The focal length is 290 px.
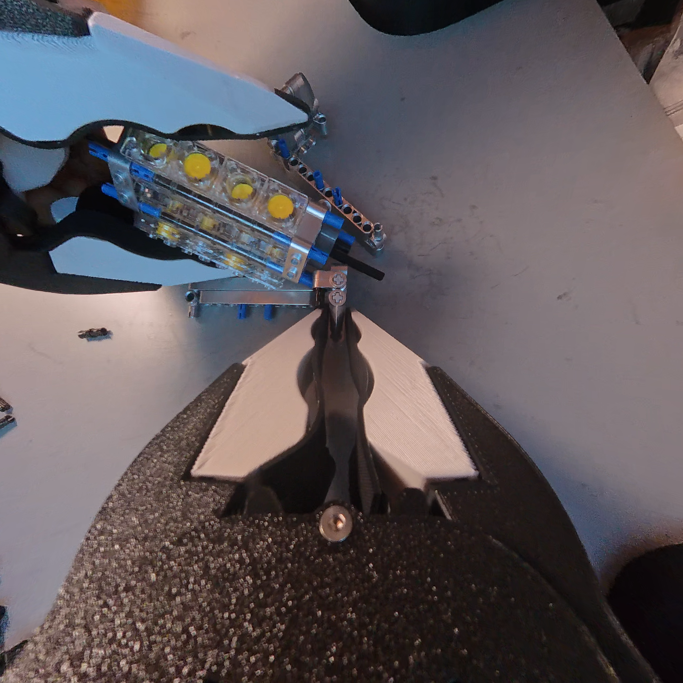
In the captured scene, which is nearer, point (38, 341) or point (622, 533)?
point (622, 533)

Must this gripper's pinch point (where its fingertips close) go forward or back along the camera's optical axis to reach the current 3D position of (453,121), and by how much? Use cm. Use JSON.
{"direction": "forward", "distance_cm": 2.9}

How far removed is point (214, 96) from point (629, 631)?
0.24 metres

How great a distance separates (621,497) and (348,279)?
0.17 m

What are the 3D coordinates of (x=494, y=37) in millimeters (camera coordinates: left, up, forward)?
(-103, 203, 191)

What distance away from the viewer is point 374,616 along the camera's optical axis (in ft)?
0.14

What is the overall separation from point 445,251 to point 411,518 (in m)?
0.15

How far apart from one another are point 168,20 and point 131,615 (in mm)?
382

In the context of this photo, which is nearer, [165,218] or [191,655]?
[191,655]

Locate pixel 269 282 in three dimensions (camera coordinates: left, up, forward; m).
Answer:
(0.035, 0.029, 0.140)

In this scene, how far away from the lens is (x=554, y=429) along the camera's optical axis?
136mm

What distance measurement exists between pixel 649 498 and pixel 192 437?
185 millimetres

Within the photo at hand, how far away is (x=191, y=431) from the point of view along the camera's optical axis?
0.07 meters

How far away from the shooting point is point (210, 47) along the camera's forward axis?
0.739 ft

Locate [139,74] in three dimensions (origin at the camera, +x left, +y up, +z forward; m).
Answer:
(0.060, 0.079, 0.084)

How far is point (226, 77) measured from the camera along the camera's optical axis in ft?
0.31

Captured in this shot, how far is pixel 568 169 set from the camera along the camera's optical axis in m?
0.16

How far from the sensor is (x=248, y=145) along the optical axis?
199mm

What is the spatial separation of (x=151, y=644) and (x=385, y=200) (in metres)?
0.19

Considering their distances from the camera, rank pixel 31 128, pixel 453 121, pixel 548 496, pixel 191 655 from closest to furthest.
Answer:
pixel 191 655 < pixel 548 496 < pixel 31 128 < pixel 453 121

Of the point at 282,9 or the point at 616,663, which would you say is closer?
the point at 616,663

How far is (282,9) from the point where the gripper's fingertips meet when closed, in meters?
0.26

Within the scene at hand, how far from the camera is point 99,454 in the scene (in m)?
0.16

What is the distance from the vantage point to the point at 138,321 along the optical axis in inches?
7.06

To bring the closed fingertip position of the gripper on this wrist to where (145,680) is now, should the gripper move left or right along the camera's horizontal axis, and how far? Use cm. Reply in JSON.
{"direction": "left", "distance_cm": 2.5}

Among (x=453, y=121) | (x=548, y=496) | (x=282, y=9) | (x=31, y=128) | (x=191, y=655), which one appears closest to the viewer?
(x=191, y=655)

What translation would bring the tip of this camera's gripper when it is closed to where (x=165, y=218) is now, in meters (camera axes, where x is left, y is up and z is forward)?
(0.077, 0.039, -0.027)
